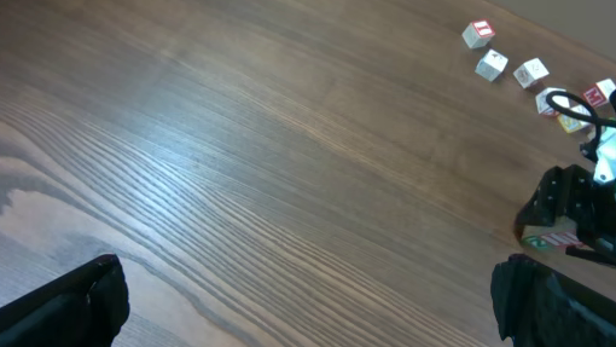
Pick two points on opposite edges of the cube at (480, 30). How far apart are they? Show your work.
Actual span ≈ 4.3 cm
Edge pixels: (467, 44), (488, 23)
Span in the image = √((488 - 467)² + (44 - 23)²) = 30 px
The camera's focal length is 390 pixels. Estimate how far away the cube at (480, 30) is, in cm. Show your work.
Distance from the camera = focal length · actual span / span in the image = 390 · 4.3 / 30 = 55.9 cm
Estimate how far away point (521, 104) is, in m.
0.59
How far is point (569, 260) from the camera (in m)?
0.50
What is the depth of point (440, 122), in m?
0.56
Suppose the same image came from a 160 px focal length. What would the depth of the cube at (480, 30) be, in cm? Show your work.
Distance from the camera = focal length · actual span / span in the image = 160 · 4.3 / 30 = 22.9 cm
